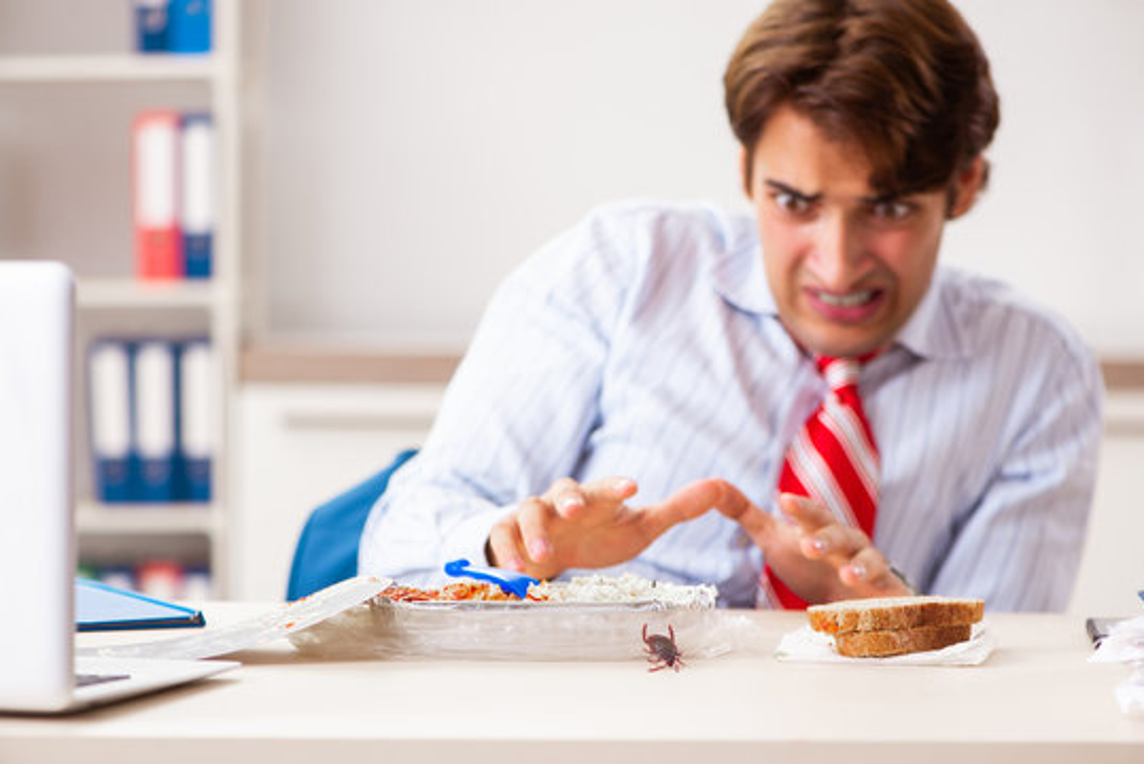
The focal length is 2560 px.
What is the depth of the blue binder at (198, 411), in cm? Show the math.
Edge pixels: (196, 340), (196, 501)
True size ≈ 30.7 cm
Size in the image = 501 - 340 = 161 px
Depth = focal length · true size / size in the image = 2560 · 30.7 / 161 = 488.1 cm
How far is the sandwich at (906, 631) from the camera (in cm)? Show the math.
Edge pixels: (809, 626), (983, 616)
True size ≈ 15.5 cm
Size in the image = √((983 - 809)² + (626 - 616)²) = 174 px
Depth = focal length · true size / size in the image = 2560 · 15.5 / 174 = 228.0 cm
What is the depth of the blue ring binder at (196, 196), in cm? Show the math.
Edge pixels: (199, 113), (198, 278)
True size ≈ 31.4 cm
Size in the image = √((199 - 198)² + (278 - 113)²) = 165 px
Depth = focal length · true size / size in the image = 2560 · 31.4 / 165 = 487.2 cm
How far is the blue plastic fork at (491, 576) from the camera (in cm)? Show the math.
Edge pixels: (445, 563), (530, 589)
True size ≈ 8.4 cm
Size in the image = √((530 - 445)² + (589 - 563)²) = 89 px
Depth = focal length · true size / size in the image = 2560 · 8.4 / 89 = 241.6 cm
